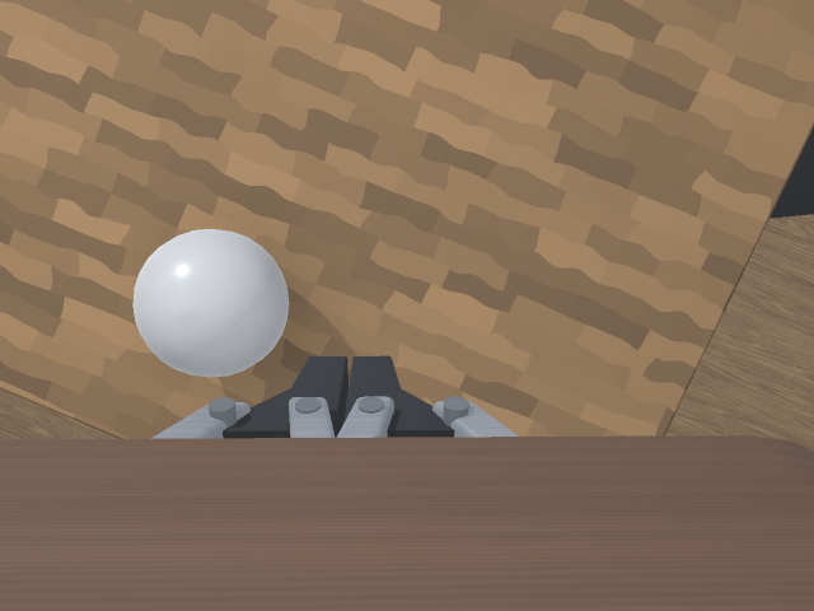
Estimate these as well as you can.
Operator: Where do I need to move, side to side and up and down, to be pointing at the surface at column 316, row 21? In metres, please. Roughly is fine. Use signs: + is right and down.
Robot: (-0.03, -0.08)
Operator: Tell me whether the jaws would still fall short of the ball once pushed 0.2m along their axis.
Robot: No.
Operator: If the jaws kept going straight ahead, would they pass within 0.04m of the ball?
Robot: No.
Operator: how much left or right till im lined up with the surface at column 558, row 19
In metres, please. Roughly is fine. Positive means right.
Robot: 0.09
